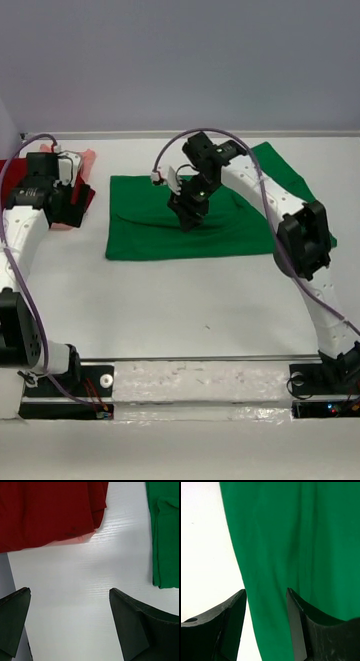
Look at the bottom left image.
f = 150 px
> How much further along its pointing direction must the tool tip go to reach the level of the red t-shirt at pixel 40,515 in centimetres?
around 14.0 centimetres
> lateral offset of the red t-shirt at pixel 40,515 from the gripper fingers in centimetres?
left: 4.9 centimetres
